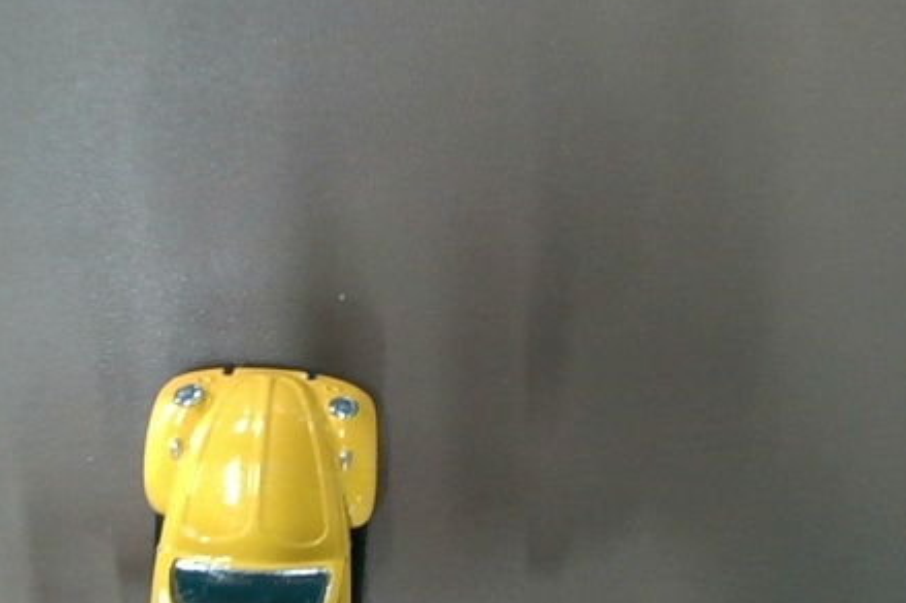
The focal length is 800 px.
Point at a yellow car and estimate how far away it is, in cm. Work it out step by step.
Pixel: (263, 457)
Opposite edges: (153, 590), (351, 596)
Span in the image = sqrt((351 - 153)**2 + (596 - 590)**2) = 198 px
Physical span ~ 3.8 cm
Depth = focal length * physical span / span in the image = 800 * 3.8 / 198 = 15.4 cm
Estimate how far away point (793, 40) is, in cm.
16.8
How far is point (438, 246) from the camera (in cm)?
17.1
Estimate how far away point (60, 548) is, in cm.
17.6
